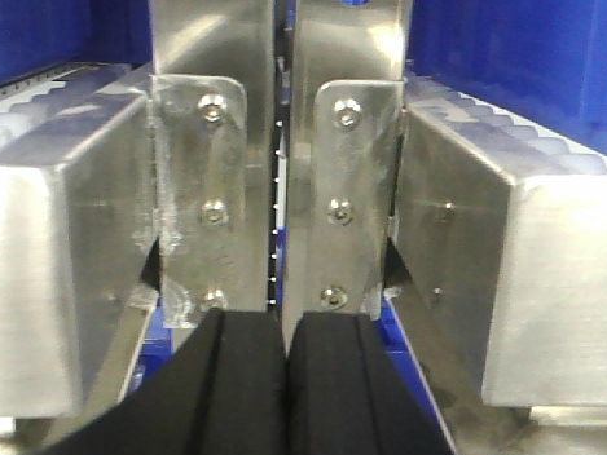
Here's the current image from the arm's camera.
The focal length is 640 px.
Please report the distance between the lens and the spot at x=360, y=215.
30.0 centimeters

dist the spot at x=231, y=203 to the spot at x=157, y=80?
6.3 centimeters

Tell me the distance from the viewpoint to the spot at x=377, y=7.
25.8 centimeters

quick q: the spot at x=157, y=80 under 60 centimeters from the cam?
Yes

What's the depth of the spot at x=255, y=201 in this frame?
28.7 centimeters

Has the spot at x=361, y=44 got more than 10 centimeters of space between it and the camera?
Yes

